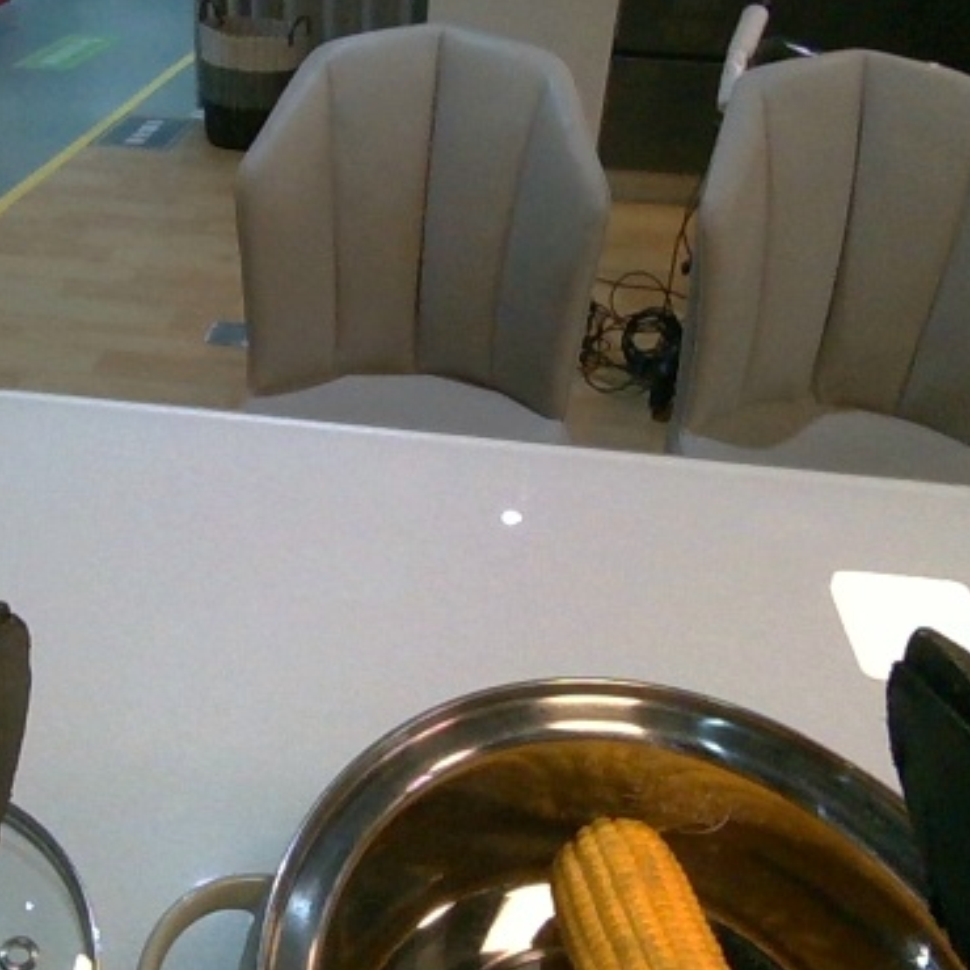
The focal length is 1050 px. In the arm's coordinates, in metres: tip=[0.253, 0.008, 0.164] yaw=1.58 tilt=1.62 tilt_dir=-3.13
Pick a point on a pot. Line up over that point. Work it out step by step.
Pot: at (405, 911)
Where the gripper would land: below the image
Offset right in the image ≈ 0.016 m
Offset up in the image ≈ 0.174 m
Image right, in the arm's axes = (cos(yaw), sin(yaw)) = (cos(1.58), sin(1.58)) = (-0.009, 1.000)
Image up, in the arm's axes = (-sin(yaw), cos(yaw)) = (-1.000, -0.009)
Move = offset right × image right + offset up × image up = 0.016 × (-0.009, 1.000) + 0.174 × (-1.000, -0.009) = (-0.174, 0.014) m
Goal = tip + move = (0.253, 0.008) + (-0.174, 0.014) = (0.079, 0.022) m
Length of the move = √((-0.174)² + 0.014²) = 0.175 m
Lined up before moving (within 0.02 m)? 0.175 ≥ 0.02, so no
